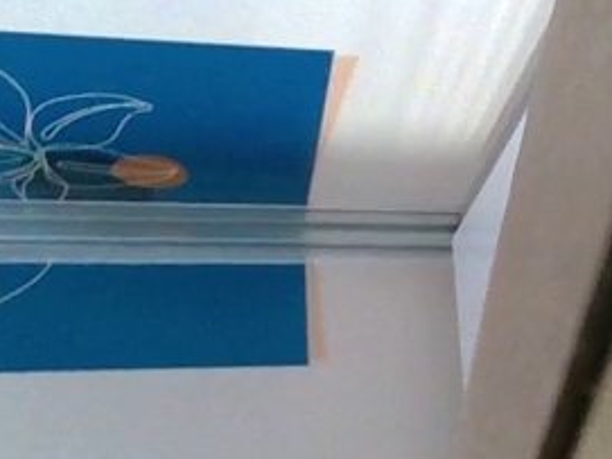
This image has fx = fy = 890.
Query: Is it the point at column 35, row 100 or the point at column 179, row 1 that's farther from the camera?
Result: The point at column 35, row 100.
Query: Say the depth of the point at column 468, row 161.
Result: 75.0 cm.
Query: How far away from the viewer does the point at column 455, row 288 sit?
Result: 84.1 cm.
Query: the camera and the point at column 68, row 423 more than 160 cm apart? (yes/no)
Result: No.
